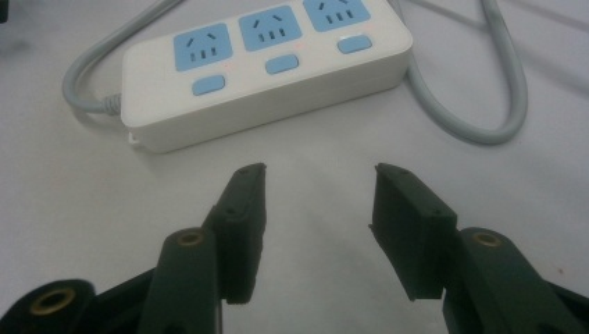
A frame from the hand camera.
Input: the depth at the spot at pixel (289, 228)?
A: 29 millimeters B: 152 millimeters C: 50 millimeters D: 87 millimeters
Output: B
Input: camera to the spot at pixel (420, 192) distance pls
A: 115 millimeters B: 80 millimeters
Output: B
Input: From where this photo was taken, how far away is the spot at pixel (370, 219)?
A: 148 millimeters B: 93 millimeters
Output: A
Input: What's the distance to the spot at pixel (109, 107) from the camera position?
A: 315 millimeters B: 542 millimeters C: 932 millimeters D: 183 millimeters
Output: D
Input: Is the camera closer to the spot at pixel (207, 298) than to the spot at pixel (402, 82)?
A: No B: Yes
Output: B
